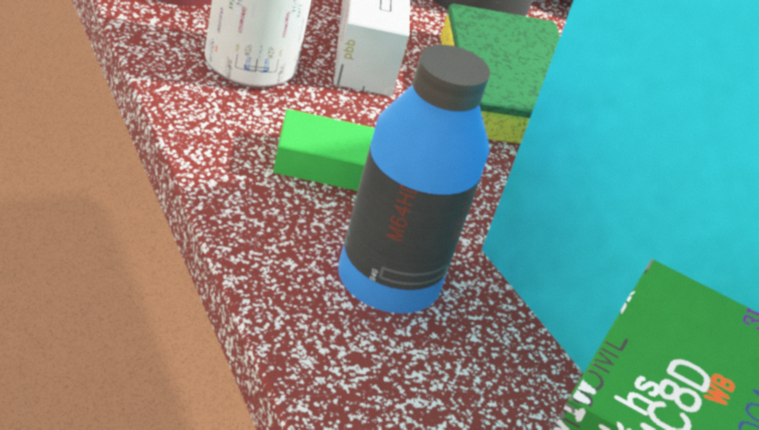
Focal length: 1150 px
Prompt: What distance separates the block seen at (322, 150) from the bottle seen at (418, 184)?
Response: 11.2cm

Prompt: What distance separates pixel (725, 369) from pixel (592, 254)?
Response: 17.0cm

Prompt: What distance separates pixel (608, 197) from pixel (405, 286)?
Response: 9.8cm

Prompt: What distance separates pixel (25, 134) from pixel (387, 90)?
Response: 134.3cm

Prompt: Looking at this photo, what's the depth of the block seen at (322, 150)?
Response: 58.3cm

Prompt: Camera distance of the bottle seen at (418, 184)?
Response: 48.3cm

